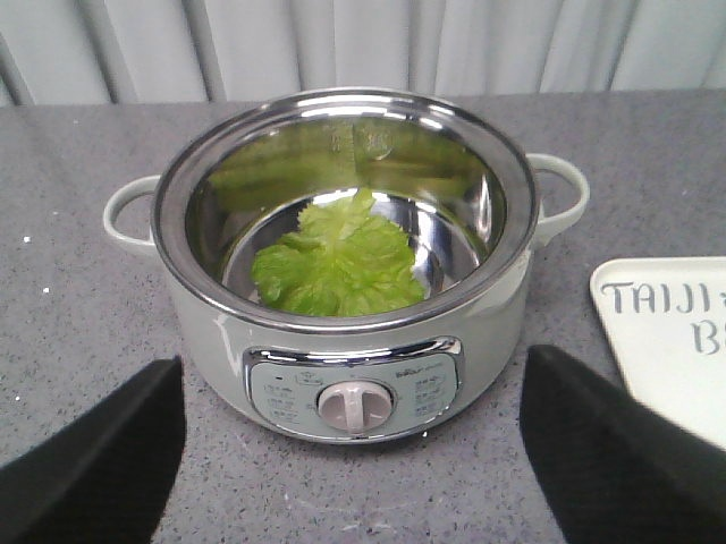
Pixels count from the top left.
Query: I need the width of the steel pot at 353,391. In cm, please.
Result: I'd say 24.8cm.
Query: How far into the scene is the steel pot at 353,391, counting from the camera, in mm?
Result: 282mm, roughly.
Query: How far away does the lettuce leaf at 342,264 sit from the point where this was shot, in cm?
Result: Somewhere near 39.1cm.
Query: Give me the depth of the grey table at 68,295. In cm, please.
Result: Depth: 47.9cm.
